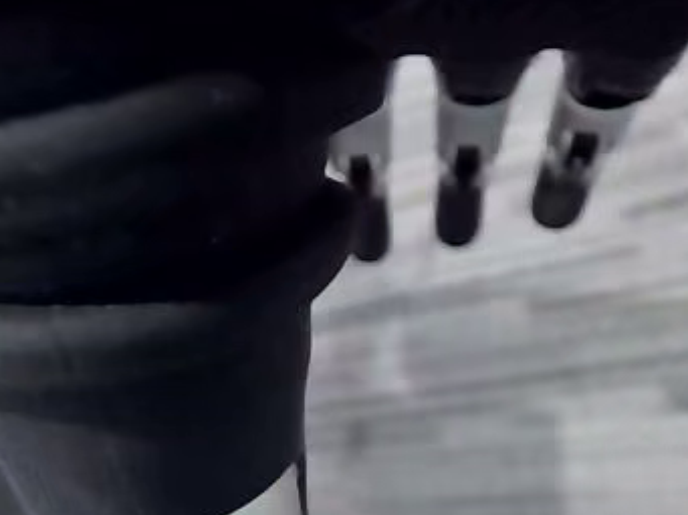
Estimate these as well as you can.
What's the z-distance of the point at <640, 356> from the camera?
48.9 centimetres
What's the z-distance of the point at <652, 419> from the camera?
48.0 centimetres
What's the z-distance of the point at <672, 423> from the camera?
47.3 centimetres
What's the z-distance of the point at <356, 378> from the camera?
62.6 centimetres
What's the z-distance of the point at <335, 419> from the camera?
63.7 centimetres
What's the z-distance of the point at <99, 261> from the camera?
5.6 centimetres
